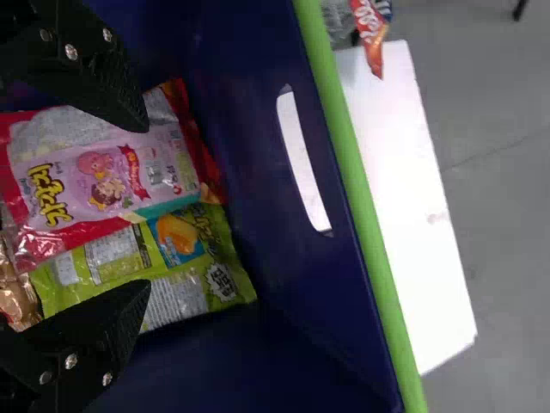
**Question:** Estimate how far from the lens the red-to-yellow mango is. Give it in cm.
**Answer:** no red-to-yellow mango in view

**Question:** distance camera the spot at pixel column 282, row 245
Give it in cm.
**Answer:** 33.5

**Question:** Any green bag in view?
**Answer:** yes

**Question:** Let me know the depth of the spot at pixel column 250, row 237. Give it in cm.
**Answer:** 41.4

**Question:** Depth estimate for the pink bag at column 90, row 176, please. Give it in cm.
**Answer:** 36.6

**Question:** Give a pixel on a brown bag, and its distance along the optical axis in cm.
**Answer:** column 15, row 297, 37.4 centimetres

